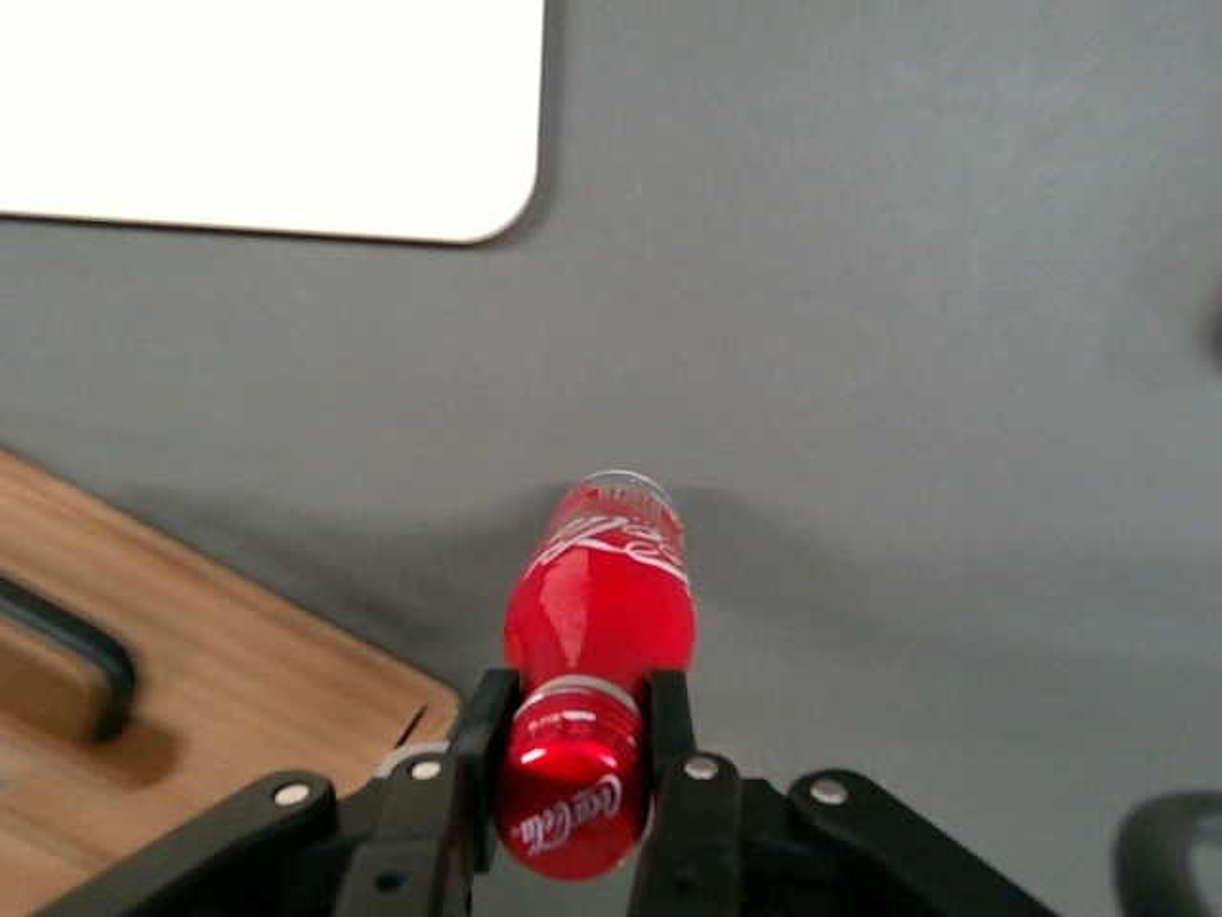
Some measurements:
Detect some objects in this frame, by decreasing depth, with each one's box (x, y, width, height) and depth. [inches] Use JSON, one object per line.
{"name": "white board", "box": [0, 0, 544, 243], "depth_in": 12.9}
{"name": "wooden drawer", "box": [0, 453, 458, 462], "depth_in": 11.9}

